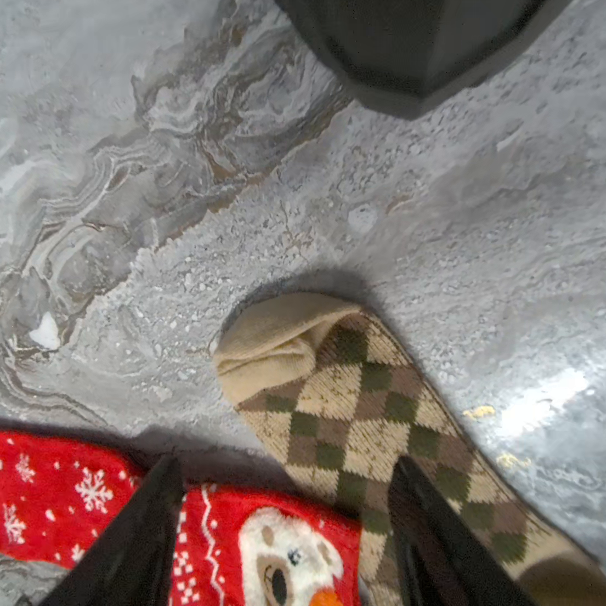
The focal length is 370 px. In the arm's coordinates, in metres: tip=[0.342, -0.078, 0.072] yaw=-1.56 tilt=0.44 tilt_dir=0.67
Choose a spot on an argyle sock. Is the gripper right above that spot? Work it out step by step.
Argyle sock: at (324, 385)
Where the gripper would land: (331, 389)
Offset right in the image ≈ -0.003 m
Offset up in the image ≈ 0.001 m
Image right, in the arm's axes = (cos(yaw), sin(yaw)) = (cos(-1.56), sin(-1.56)) = (0.011, -1.000)
Image up, in the arm's axes = (-sin(yaw), cos(yaw)) = (1.000, 0.011)
Move = offset right × image right + offset up × image up = -0.003 × (0.011, -1.000) + 0.001 × (1.000, 0.011) = (0.001, 0.003) m
Target = tip + move = (0.342, -0.078) + (0.001, 0.003) = (0.343, -0.075) m
Length of the move = √(0.001² + 0.003²) = 0.003 m
Lined up (within 0.02 m)? 0.003 < 0.02, so yes
